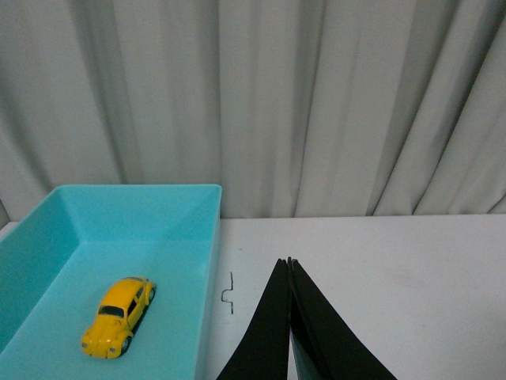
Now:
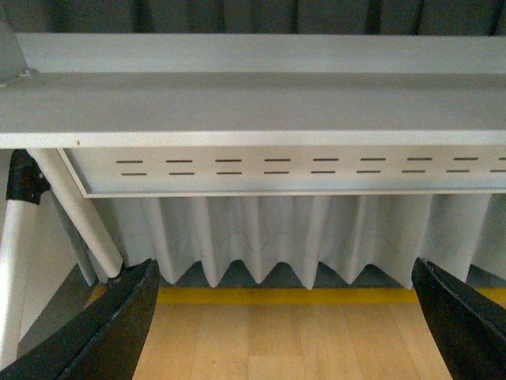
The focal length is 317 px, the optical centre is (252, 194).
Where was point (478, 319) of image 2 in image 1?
on the gripper
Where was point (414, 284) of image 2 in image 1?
on the gripper
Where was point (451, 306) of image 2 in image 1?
on the gripper
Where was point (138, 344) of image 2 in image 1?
on the gripper
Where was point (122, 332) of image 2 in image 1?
on the gripper
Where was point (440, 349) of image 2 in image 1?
on the gripper
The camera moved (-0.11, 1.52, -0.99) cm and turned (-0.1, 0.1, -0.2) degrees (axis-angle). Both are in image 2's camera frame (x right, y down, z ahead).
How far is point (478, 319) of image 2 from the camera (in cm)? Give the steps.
Same point in image 1: it moves with the camera, so can't triangulate
Depth: about 7.2 cm
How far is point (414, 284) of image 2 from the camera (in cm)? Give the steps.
Same point in image 1: it moves with the camera, so can't triangulate
Depth: about 9.8 cm
